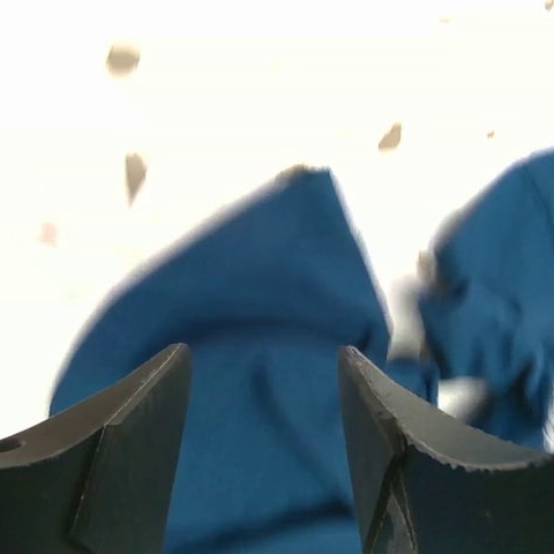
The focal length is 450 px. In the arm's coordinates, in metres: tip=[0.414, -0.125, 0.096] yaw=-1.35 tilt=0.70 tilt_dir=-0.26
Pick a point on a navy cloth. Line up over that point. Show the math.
Navy cloth: pixel (266, 297)
Where the gripper would land: (207, 294)
Gap right in the picture ≈ 0.031 m
Gap up in the picture ≈ -0.004 m
Picture right, in the arm's axes = (cos(yaw), sin(yaw)) = (cos(-1.35), sin(-1.35)) = (0.219, -0.976)
Picture up, in the arm's axes = (-sin(yaw), cos(yaw)) = (0.976, 0.219)
Move = gap right × picture right + gap up × picture up = 0.031 × (0.219, -0.976) + (-0.004) × (0.976, 0.219) = (0.003, -0.031) m
New position = tip + move = (0.414, -0.125) + (0.003, -0.031) = (0.417, -0.156) m
Distance to move = √(0.003² + (-0.031)²) = 0.031 m
Lined up before the move (within 0.02 m)? 0.031 ≥ 0.02, so no
